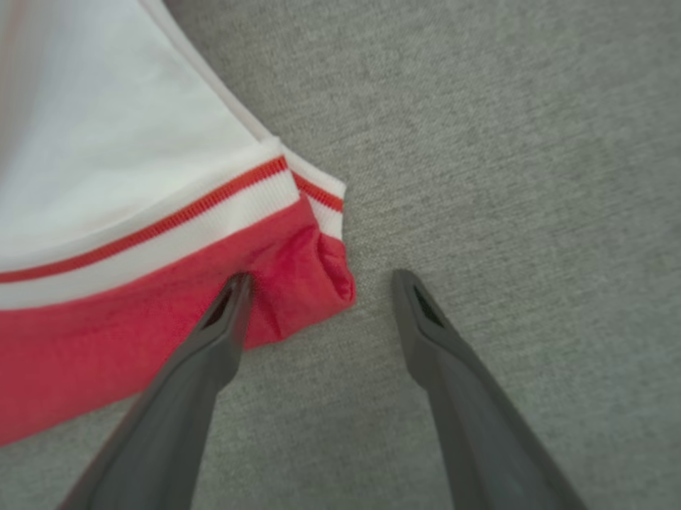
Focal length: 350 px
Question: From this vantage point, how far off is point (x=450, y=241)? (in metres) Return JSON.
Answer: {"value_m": 0.10}

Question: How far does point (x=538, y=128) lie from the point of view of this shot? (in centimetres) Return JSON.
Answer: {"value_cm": 10}

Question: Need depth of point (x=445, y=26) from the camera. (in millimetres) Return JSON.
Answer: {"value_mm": 102}

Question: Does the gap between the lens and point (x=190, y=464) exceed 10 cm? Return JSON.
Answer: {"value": false}

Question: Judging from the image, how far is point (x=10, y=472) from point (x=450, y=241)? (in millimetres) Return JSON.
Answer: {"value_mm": 155}

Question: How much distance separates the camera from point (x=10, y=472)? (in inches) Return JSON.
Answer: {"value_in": 4}

